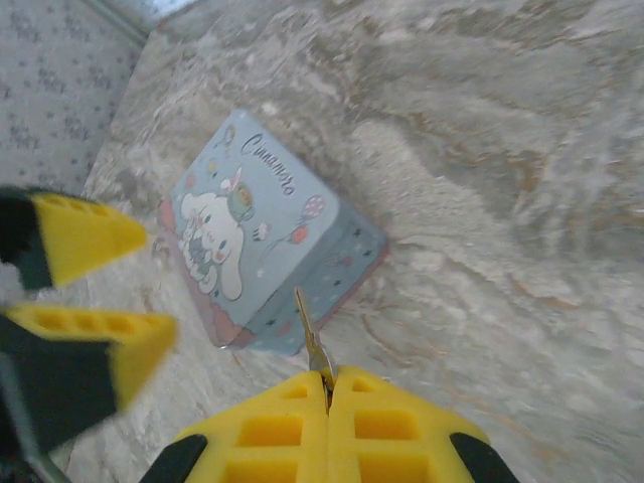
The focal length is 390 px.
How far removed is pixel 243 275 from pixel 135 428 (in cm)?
24.9

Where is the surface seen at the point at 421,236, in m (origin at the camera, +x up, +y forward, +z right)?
(0.004, 0.284, 0.071)

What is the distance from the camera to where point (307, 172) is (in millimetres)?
264

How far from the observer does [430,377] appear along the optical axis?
9.74 inches

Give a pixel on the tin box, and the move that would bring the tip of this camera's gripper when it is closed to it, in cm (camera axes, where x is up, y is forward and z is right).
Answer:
[253,236], offset (3.9, 18.1, -5.0)

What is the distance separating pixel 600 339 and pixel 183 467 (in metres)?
0.22

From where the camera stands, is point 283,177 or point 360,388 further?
point 283,177

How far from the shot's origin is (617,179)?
0.23m

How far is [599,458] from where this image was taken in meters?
0.19

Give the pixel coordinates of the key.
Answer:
(310, 333)

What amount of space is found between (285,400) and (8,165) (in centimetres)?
80.7

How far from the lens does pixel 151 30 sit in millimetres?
796

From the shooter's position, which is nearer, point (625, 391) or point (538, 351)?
point (625, 391)

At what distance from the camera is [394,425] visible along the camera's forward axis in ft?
0.24

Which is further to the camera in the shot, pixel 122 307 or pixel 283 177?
pixel 122 307

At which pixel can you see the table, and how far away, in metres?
(483, 151), 0.279 metres

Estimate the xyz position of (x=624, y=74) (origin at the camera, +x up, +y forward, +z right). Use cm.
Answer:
(10.4, 24.2, 18.7)

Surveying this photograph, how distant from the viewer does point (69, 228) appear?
0.756 feet

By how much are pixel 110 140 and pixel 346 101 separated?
20.41 inches

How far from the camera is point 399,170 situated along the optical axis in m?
0.32
